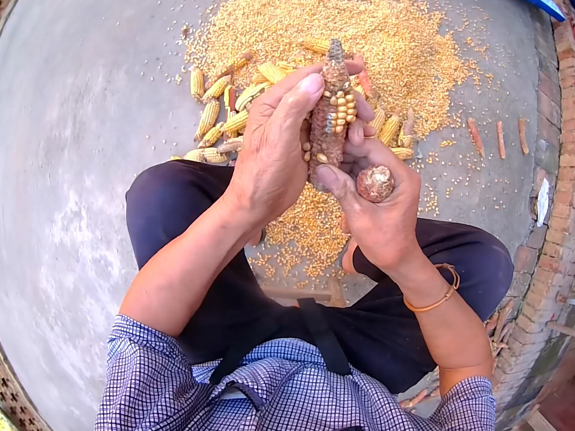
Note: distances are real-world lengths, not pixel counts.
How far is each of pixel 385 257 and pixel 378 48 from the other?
68.8 cm

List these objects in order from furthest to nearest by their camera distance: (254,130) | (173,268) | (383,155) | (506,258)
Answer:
(506,258)
(173,268)
(383,155)
(254,130)

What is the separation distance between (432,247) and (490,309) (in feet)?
0.450

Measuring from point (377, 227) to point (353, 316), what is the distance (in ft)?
0.839

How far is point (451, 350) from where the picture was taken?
0.822 feet

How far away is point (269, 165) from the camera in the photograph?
0.174 metres

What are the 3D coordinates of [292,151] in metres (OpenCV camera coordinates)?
(0.003, -0.043, 0.174)

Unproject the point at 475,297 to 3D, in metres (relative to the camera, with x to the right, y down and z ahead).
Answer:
(0.244, 0.113, 0.271)

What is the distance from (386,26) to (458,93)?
0.320 metres

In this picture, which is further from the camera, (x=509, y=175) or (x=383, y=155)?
(x=509, y=175)

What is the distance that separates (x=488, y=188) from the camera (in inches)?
27.63

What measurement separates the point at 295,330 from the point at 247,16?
83.5cm

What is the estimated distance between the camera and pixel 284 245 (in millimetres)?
768

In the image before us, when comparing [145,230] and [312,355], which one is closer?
[145,230]

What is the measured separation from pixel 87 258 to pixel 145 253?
82.5 centimetres

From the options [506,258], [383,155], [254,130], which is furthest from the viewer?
[506,258]

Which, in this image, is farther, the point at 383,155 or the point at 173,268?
the point at 173,268

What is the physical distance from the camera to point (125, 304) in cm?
25.3

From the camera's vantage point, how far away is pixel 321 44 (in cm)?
61.8

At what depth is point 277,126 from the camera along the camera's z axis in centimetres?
16.5

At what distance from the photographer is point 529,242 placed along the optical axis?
28.57 inches

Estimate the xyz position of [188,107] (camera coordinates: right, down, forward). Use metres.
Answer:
(-0.304, -0.319, 0.705)

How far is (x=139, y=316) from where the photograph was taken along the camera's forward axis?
245mm
